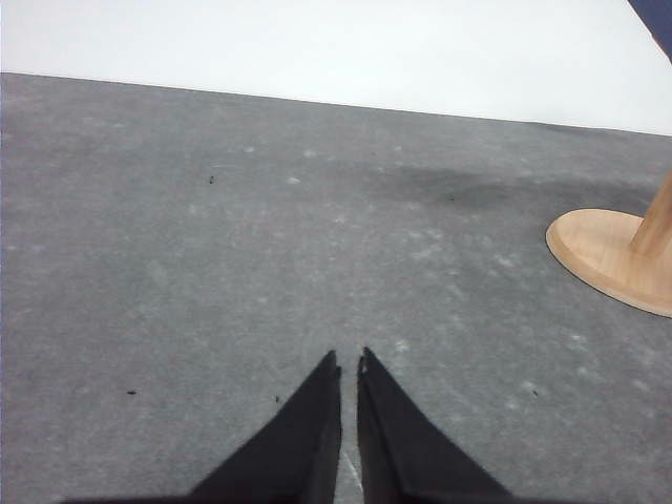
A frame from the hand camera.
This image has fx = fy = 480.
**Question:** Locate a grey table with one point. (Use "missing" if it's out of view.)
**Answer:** column 211, row 264

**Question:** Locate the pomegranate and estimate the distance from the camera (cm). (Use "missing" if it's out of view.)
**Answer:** missing

